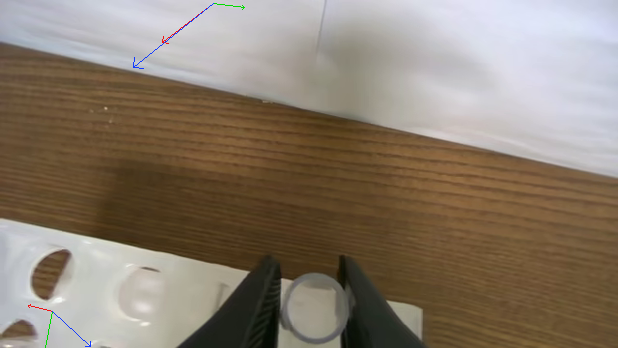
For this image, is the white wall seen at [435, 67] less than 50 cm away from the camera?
Yes.
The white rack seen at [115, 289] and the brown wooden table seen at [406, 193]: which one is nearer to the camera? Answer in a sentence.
It's the white rack.
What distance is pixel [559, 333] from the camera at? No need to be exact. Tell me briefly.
22 cm, roughly.
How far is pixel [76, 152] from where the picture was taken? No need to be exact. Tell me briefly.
22 cm or so.
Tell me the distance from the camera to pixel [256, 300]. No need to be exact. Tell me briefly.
Approximately 7 cm.
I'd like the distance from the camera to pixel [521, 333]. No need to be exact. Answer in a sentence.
I'd say 21 cm.
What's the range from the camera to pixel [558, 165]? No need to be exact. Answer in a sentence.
It's roughly 26 cm from the lens.
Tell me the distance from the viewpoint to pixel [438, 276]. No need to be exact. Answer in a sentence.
It's roughly 22 cm from the lens.
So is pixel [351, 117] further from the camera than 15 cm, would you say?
Yes.
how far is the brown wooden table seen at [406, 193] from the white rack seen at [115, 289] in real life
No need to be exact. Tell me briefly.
Best guess: 20 cm.
